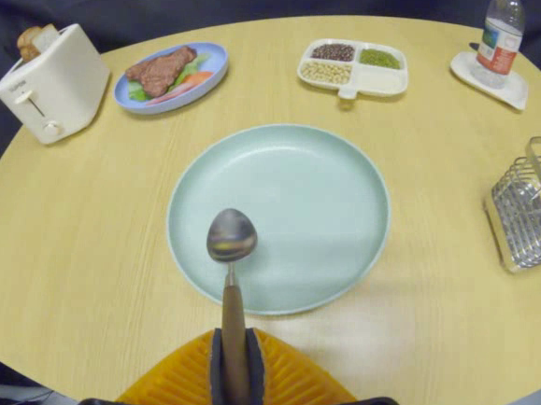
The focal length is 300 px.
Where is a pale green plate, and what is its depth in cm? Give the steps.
Pixel: (310, 186)
Opposite edges: (167, 219), (390, 219)
Apparent size = 390 - 167 = 223 px
Physical size ≈ 20.4 cm
Distance = focal length · physical size / apparent size = 300 · 20.4 / 223 = 27.4 cm
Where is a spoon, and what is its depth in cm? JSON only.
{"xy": [232, 251], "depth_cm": 20.4}
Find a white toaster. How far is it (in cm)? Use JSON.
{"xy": [53, 92], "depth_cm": 34.8}
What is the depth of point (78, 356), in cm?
23.2
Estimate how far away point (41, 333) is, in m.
0.253
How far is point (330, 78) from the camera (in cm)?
37.7
